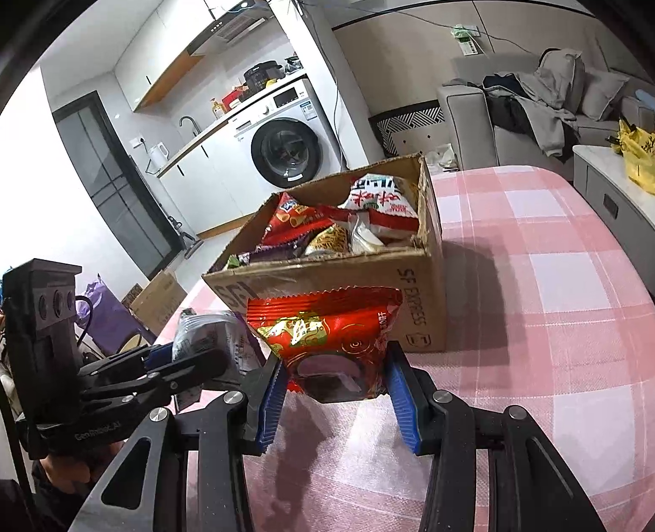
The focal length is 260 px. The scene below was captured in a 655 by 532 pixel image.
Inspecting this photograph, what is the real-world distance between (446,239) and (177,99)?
3914 millimetres

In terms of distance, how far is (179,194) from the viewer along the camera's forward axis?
2824 mm

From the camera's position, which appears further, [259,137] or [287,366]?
[259,137]

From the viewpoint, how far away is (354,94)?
1.98m

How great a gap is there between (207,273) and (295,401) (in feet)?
0.53

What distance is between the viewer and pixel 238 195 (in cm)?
258.9

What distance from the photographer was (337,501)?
5.50 inches

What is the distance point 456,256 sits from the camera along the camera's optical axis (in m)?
0.30

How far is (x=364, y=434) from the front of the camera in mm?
181

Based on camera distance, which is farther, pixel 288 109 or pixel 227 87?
pixel 227 87

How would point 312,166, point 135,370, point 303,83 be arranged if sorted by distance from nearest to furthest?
1. point 135,370
2. point 303,83
3. point 312,166

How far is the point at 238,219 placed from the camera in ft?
9.26

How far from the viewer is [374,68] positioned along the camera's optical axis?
6.663ft

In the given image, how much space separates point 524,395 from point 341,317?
0.18 meters

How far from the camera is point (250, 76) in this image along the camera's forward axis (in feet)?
6.56

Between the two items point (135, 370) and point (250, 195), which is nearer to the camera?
point (135, 370)

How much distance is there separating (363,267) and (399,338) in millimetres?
84

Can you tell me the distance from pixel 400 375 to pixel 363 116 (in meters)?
2.49

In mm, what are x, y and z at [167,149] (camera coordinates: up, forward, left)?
(1636, 2822, 2189)

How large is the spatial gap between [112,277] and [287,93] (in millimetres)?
1899

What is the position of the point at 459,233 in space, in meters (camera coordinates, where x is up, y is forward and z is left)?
(0.047, 0.327, -0.183)

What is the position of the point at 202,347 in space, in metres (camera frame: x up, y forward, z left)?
(-0.050, 0.147, 0.080)

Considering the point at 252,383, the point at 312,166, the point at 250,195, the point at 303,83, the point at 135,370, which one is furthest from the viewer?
the point at 250,195
